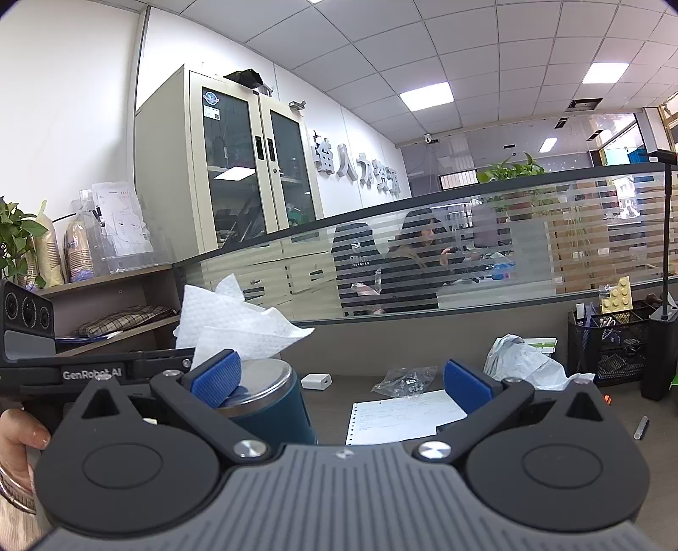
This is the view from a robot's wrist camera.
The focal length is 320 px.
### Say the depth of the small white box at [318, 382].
60.8 centimeters

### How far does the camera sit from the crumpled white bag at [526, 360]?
37.0 centimeters

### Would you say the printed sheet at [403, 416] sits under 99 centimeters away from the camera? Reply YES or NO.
YES

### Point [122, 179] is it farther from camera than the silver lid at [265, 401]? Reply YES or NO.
YES

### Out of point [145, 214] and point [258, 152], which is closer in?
Point [145, 214]

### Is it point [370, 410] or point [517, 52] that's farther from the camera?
Point [517, 52]

